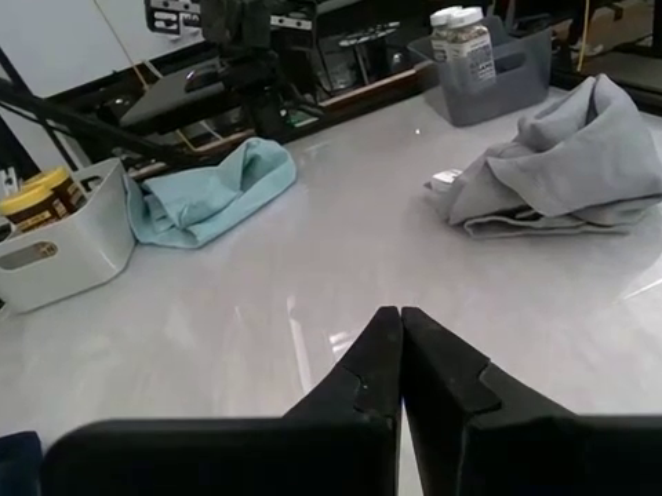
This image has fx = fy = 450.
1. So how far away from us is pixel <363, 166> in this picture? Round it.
55 cm
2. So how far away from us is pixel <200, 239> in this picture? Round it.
49 cm
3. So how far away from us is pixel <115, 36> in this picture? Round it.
314 cm
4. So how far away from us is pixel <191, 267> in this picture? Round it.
47 cm
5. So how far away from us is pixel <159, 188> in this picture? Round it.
60 cm
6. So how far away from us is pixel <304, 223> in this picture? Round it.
47 cm
